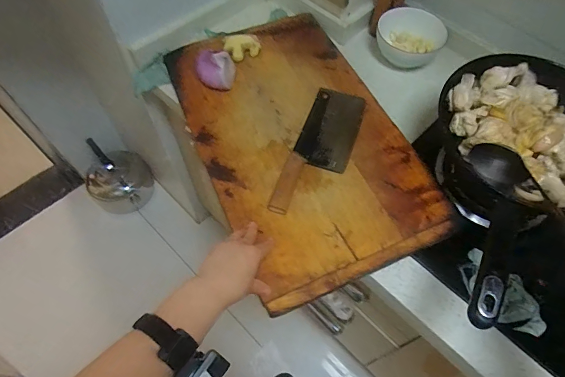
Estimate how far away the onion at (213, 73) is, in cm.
76.0
